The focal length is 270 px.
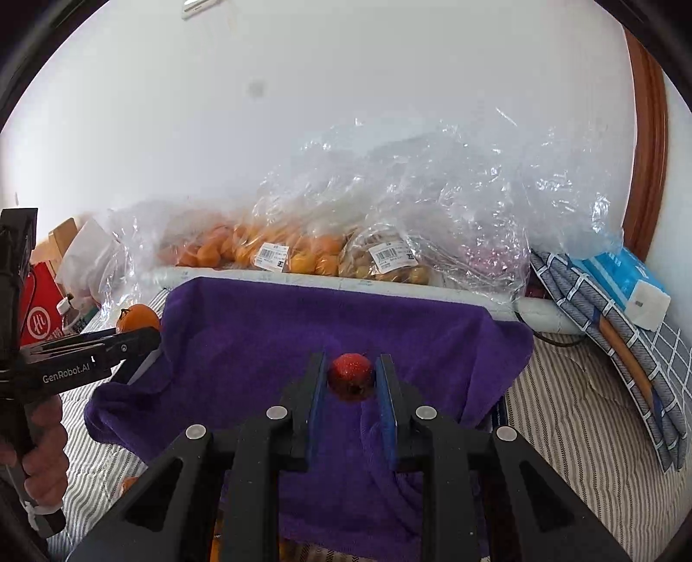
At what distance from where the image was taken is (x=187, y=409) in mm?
184

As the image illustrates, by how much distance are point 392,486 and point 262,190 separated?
1.293 ft

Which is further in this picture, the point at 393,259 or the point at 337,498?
the point at 393,259

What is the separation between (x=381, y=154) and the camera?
1.033 ft

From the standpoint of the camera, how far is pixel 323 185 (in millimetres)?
347

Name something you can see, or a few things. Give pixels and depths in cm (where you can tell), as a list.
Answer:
- small red fruit (349,375): 11.0 cm
- red bag (40,311)
- blue tissue pack (622,285)

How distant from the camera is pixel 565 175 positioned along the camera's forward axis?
0.490 ft

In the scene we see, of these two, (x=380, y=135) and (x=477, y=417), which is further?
(x=380, y=135)

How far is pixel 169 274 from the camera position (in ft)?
1.037

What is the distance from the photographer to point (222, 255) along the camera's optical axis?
0.378 meters

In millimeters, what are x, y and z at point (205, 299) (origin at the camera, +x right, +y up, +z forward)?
(-170, -7, 278)

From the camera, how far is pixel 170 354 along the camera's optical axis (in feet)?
0.720

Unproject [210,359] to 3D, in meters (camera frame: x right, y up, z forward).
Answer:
(-0.137, -0.065, 0.229)

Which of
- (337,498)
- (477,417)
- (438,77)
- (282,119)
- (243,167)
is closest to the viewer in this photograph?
(337,498)

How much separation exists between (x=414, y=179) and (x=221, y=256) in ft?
0.991

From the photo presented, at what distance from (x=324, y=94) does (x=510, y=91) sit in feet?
0.877

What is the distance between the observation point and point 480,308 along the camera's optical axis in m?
0.223

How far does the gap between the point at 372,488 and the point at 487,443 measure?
11.3 centimetres
